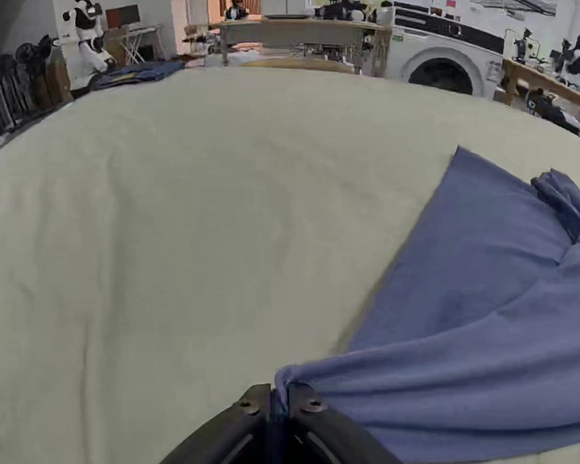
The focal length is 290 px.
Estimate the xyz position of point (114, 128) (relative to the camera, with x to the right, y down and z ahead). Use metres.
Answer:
(-0.314, -0.195, 0.453)

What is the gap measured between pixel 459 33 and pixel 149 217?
149.3 centimetres

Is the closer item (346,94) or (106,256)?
(106,256)

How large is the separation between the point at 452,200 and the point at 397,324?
18.3cm

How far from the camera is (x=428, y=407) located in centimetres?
13.6

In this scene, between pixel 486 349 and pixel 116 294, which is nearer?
pixel 486 349

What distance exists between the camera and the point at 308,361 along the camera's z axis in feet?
0.541

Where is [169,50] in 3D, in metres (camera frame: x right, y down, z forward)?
(-2.240, -3.546, 4.681)

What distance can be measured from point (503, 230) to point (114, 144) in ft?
1.739

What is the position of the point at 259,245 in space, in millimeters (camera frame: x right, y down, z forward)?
(-25, 11, 238)

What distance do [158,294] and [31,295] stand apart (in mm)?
126

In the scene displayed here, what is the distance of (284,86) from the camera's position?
2.187 feet

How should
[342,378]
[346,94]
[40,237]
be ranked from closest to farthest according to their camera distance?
[342,378], [40,237], [346,94]

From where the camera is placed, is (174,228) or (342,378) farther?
(174,228)

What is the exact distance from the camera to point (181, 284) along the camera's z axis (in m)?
0.203

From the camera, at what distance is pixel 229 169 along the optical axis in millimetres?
330

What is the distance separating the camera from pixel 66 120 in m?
0.537

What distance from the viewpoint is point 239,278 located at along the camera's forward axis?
210 mm

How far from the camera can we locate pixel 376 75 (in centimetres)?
132.7

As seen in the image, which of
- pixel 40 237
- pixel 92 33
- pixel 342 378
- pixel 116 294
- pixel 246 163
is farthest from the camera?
pixel 92 33

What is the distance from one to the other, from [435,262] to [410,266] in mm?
25

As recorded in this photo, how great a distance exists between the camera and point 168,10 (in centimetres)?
418.2

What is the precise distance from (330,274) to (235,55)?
3358 millimetres
